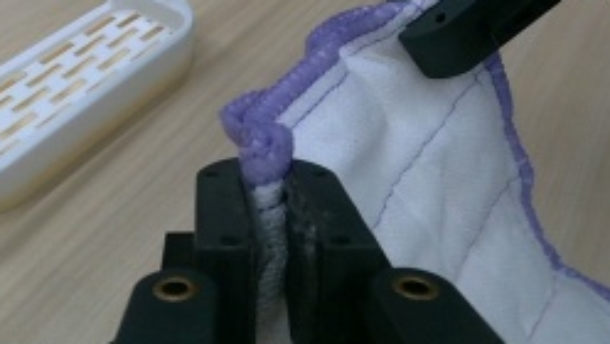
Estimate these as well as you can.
> How far is the cloth at column 436, row 190 from me, looking through this camera? Spell it out.
one hundred thirty-eight millimetres
> The spot at pixel column 355, row 219 is it farther from camera than the spot at pixel column 82, row 160? Yes or no?
no
> I need to know which is nearer the camera, the spot at pixel column 25, row 183 or the spot at pixel column 372, row 101.
the spot at pixel column 372, row 101
> What's the camera's distance to the spot at pixel column 217, row 57? Spell it out.
two hundred ninety-eight millimetres
